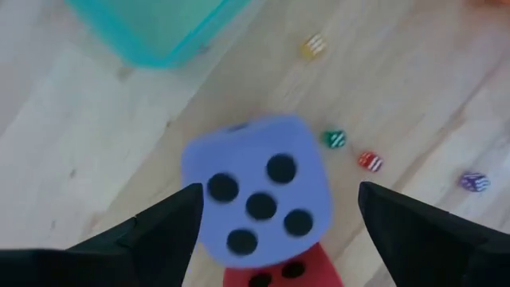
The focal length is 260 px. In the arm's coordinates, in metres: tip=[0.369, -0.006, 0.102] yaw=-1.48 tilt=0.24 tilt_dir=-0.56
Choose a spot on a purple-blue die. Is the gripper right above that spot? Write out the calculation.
Purple-blue die: pixel (259, 187)
Where the gripper would land: (269, 174)
Offset right in the image ~ -0.006 m
Offset up in the image ~ -0.007 m
Image right, in the arm's axes = (cos(yaw), sin(yaw)) = (cos(-1.48), sin(-1.48)) = (0.091, -0.996)
Image up, in the arm's axes = (-sin(yaw), cos(yaw)) = (0.996, 0.091)
Move = offset right * image right + offset up * image up = -0.006 * (0.091, -0.996) + (-0.007) * (0.996, 0.091) = (-0.008, 0.005) m
Goal = tip + move = (0.369, -0.006) + (-0.008, 0.005) = (0.361, -0.001) m
Length of the move = sqrt((-0.008)**2 + 0.005**2) = 0.009 m
Lined up (within 0.02 m)? 0.009 < 0.02, so yes
